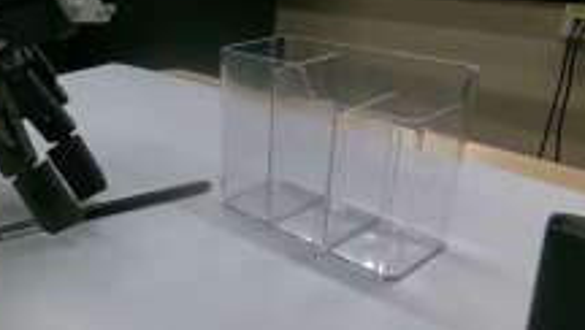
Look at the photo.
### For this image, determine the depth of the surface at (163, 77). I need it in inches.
Somewhere near 26.4 inches.

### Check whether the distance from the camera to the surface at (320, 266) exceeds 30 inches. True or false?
false

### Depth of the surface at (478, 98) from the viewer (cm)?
Roughly 160.3 centimetres.

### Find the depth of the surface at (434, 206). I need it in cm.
Estimated at 30.5 centimetres.

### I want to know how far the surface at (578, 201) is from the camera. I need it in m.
The depth is 0.411 metres.

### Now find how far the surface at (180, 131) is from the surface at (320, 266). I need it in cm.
Roughly 23.5 centimetres.

